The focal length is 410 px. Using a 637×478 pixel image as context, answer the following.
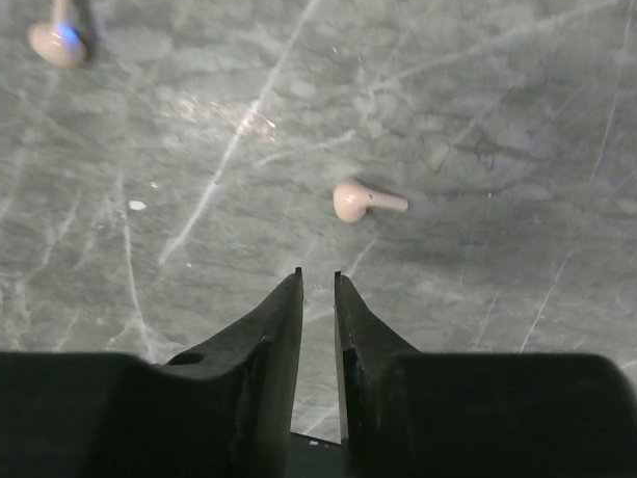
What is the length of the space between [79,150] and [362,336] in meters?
0.167

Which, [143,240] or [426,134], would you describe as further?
[143,240]

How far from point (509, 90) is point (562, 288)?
9.6cm

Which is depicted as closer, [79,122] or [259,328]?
[259,328]

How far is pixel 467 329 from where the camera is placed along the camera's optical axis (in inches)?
8.04

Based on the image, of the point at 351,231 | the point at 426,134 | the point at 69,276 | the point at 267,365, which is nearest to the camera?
the point at 267,365

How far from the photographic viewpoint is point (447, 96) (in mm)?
154

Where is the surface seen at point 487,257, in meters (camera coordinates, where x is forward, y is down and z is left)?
(0.183, 0.008, -0.077)

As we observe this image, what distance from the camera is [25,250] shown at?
221mm

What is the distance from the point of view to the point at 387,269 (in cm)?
19.4

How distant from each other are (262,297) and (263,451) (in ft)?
0.451

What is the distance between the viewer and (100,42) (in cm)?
16.4

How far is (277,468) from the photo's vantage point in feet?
0.305

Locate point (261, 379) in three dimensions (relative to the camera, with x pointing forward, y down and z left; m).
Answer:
(0.073, 0.025, 0.010)

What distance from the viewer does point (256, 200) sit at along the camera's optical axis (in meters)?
0.187

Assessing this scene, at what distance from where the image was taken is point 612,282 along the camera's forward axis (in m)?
0.180

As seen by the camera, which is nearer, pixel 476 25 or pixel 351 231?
pixel 476 25

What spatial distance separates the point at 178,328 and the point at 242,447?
18.1 centimetres

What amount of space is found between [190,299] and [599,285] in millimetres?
201

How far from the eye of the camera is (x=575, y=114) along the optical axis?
0.492ft

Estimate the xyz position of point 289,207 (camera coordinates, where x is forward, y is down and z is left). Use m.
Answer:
(0.186, -0.014, 0.013)

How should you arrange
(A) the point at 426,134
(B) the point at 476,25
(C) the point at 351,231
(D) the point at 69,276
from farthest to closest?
(D) the point at 69,276 → (C) the point at 351,231 → (A) the point at 426,134 → (B) the point at 476,25

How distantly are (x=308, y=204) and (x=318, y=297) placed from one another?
5.1 cm
